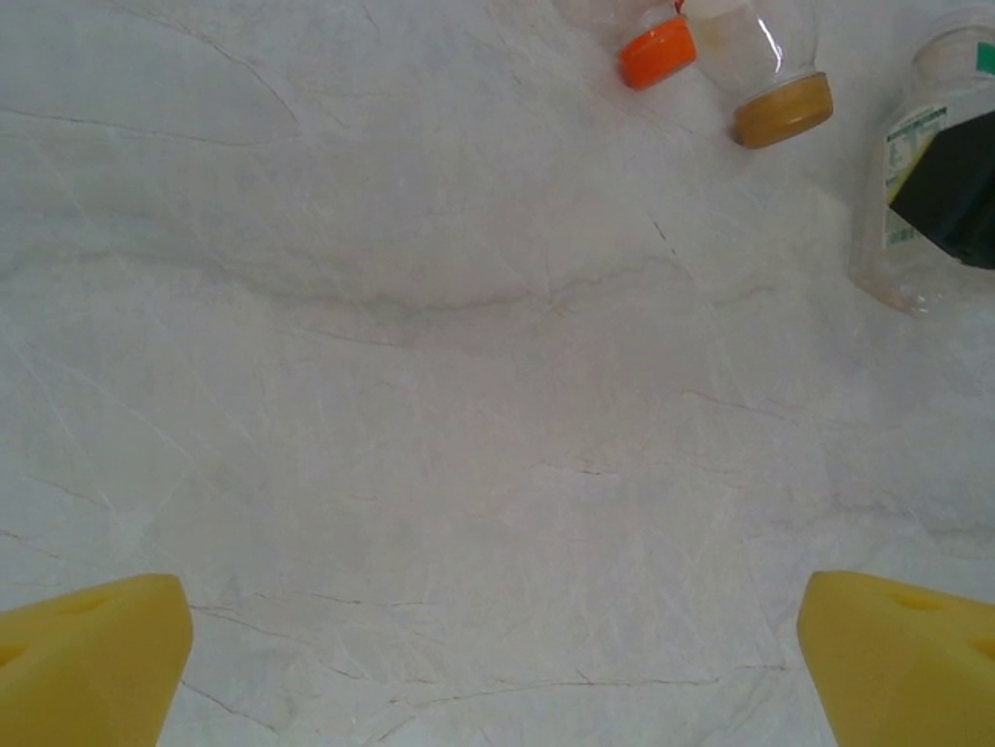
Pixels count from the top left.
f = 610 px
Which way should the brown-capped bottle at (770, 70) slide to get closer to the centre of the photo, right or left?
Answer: left
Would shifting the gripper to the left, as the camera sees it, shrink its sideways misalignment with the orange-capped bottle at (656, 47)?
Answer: no
